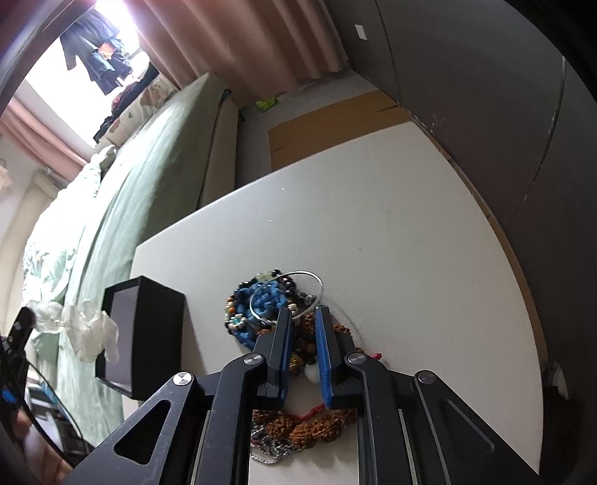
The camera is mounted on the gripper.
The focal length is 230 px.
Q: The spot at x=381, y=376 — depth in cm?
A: Around 6.7 cm.
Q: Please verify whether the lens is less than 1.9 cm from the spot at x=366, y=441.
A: Nope.
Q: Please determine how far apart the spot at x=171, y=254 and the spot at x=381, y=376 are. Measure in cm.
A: Around 27.8 cm.
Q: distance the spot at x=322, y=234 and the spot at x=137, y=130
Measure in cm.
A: Around 171.0 cm.
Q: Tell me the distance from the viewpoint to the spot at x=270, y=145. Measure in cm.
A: Around 105.5 cm.
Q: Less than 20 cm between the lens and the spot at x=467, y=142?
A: Nope.
